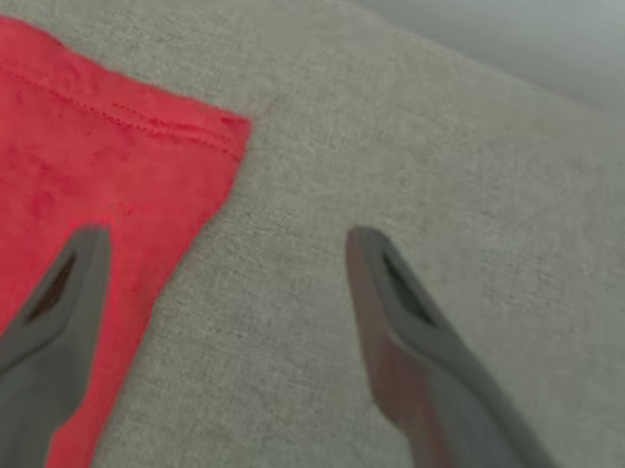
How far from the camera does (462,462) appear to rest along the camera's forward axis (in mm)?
70

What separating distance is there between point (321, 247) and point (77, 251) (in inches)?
5.25

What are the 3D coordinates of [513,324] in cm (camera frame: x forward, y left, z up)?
(24.4, -7.6, -3.4)

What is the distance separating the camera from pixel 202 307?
0.202 metres

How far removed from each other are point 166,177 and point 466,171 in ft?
0.403

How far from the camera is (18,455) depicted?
0.222 ft

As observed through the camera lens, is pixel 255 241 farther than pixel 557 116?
No

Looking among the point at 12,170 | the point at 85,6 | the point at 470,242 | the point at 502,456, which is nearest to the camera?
the point at 502,456

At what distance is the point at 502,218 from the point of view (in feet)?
0.835

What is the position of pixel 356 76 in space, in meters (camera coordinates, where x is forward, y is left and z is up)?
(0.250, -0.018, 0.065)

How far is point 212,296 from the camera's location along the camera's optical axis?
20.4cm

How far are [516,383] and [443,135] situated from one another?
0.101 m

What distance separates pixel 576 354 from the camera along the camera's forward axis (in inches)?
9.89

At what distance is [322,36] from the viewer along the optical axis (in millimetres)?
251

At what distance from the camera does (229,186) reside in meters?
0.215

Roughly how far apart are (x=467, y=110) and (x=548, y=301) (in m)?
0.085

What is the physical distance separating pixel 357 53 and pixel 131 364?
15.6 cm

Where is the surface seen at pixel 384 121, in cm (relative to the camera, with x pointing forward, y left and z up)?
(24.7, -2.9, 4.6)

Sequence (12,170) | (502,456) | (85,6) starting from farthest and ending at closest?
(85,6), (12,170), (502,456)

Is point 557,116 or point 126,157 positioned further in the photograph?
point 557,116

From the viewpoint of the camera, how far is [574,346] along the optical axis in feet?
0.827

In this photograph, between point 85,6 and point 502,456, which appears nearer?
point 502,456

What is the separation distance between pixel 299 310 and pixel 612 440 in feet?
0.441
